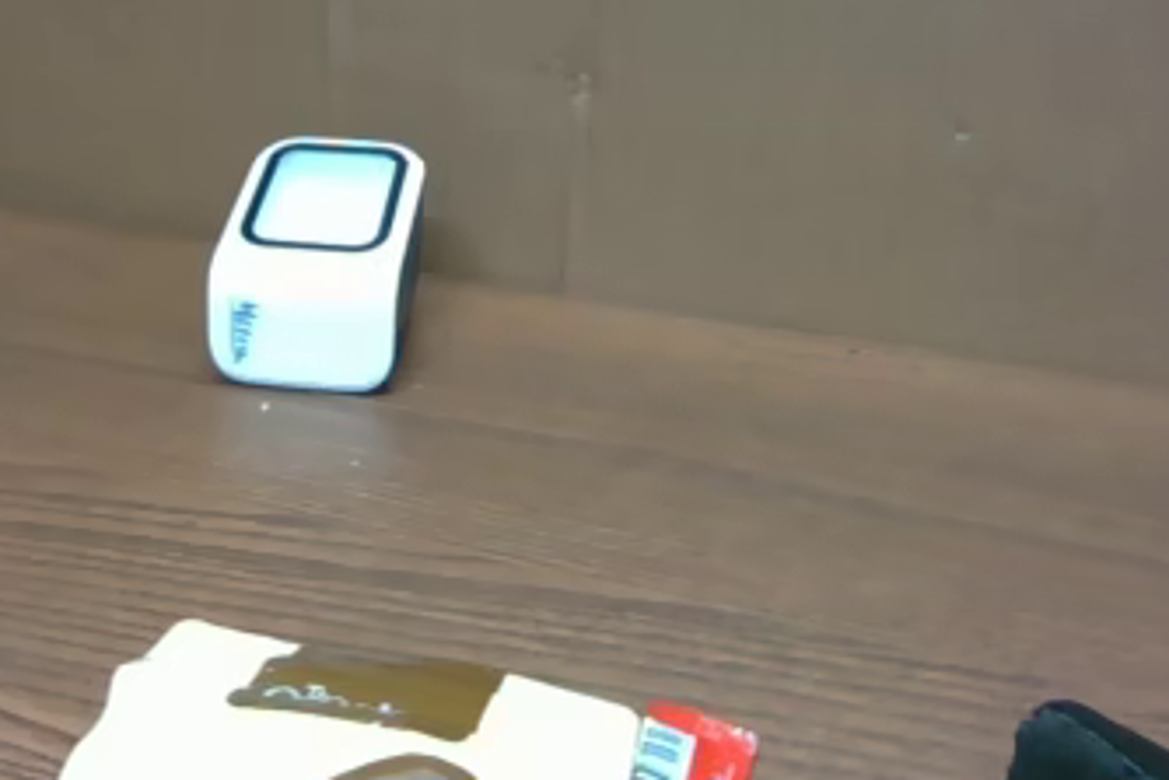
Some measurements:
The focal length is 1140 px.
**Which side of centre, right or left, is the only one the white barcode scanner is absent from?**
right

**If the white barcode scanner started tipping sideways toward the red packet at <694, 750>, which side of the white barcode scanner, right or left as the camera sees it, would need a brace?**
right

**With view-space z negative in front of the camera, would the red packet at <694, 750> or the white barcode scanner have a z of greater magnitude? Answer the red packet at <694, 750> or the white barcode scanner.**
the white barcode scanner

**Moving at the same steady speed straight from the camera, which could the gripper reach last, the white barcode scanner or the red packet at <694, 750>?**
the white barcode scanner

